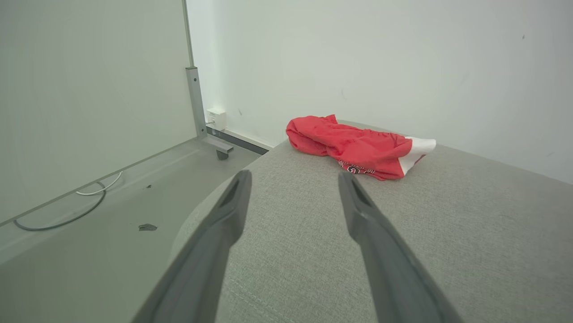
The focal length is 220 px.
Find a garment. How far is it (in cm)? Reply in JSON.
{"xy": [377, 154], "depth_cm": 31.8}
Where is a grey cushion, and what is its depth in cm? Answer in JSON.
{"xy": [478, 213], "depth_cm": 27.9}
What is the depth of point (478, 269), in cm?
22.0
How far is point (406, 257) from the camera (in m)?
0.06
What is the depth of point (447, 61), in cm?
55.9
